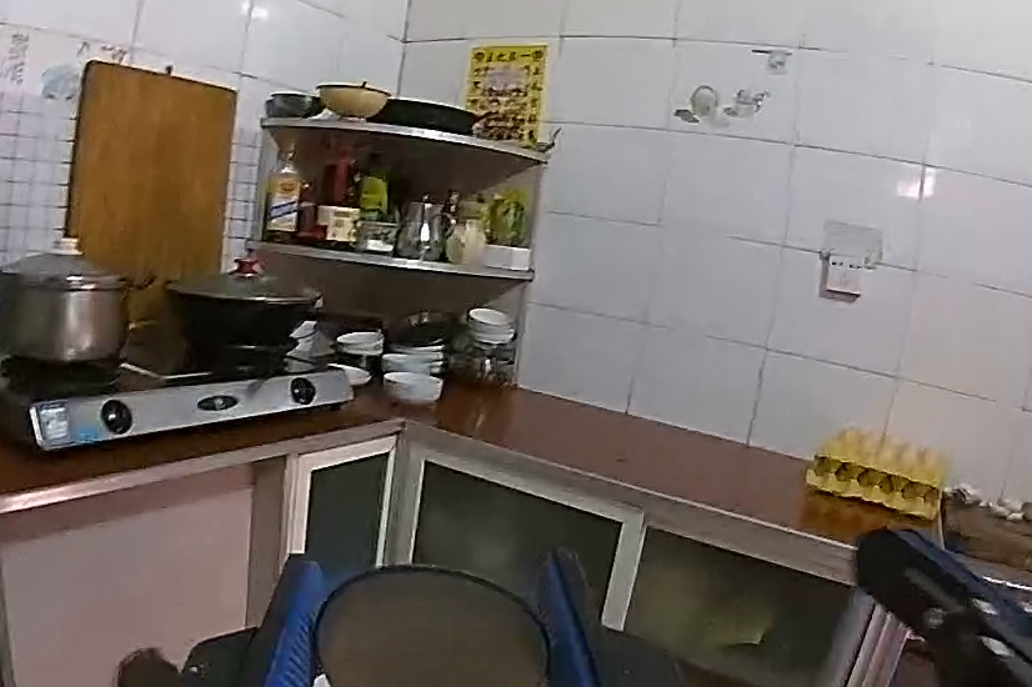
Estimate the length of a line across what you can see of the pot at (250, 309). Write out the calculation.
Physical size: about 28.7 cm
Edge pixels: (174, 309), (319, 302)
Size in the image = sqrt((319 - 174)^2 + (309 - 302)^2) = 145 px
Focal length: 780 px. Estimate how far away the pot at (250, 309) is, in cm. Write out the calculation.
Distance from the camera = focal length * physical size / size in the image = 780 * 28.7 / 145 = 154.4 cm
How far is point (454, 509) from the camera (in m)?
1.606
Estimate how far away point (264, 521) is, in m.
1.414
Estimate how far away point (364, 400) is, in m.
1.709
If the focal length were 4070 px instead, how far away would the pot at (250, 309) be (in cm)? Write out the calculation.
Distance from the camera = focal length * physical size / size in the image = 4070 * 28.7 / 145 = 805.6 cm
